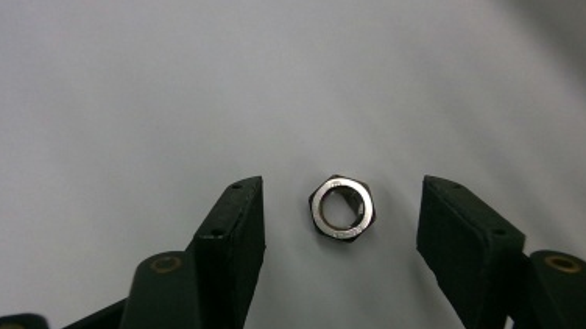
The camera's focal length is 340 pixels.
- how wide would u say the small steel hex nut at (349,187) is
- 0.022 metres
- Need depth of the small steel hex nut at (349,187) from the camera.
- 0.116 metres
